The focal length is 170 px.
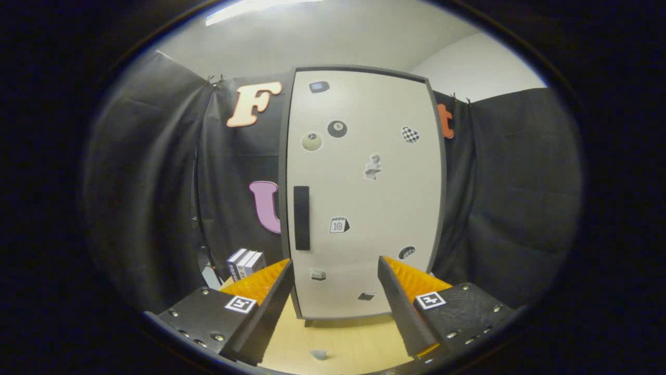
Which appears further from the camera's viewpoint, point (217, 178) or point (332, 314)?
point (217, 178)

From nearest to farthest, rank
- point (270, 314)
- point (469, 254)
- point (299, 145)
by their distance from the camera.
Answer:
point (270, 314)
point (299, 145)
point (469, 254)

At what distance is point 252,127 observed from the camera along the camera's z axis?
716mm

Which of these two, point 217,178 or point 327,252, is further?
point 217,178

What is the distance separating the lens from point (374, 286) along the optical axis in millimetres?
351

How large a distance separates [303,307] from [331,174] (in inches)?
15.55

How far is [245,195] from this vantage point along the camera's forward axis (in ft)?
2.51

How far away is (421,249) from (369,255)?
0.13m

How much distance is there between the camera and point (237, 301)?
2.32 inches

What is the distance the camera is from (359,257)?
1.122 feet

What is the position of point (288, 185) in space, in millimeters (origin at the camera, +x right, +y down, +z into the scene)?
(-96, -21, 323)

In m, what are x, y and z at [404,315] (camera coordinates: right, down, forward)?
(0.036, 0.074, 0.063)

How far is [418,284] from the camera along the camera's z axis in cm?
8.7

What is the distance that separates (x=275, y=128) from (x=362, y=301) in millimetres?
852

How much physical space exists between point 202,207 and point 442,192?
1111mm

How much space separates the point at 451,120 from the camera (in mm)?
806

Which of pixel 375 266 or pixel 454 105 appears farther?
pixel 454 105

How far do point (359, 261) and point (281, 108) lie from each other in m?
0.81

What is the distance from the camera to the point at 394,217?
0.34 metres

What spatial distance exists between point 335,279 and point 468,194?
0.94 meters

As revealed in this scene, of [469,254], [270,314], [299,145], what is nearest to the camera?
[270,314]

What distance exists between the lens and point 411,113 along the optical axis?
12.78 inches

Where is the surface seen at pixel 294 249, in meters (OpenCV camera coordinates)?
(-0.091, 0.133, 0.332)
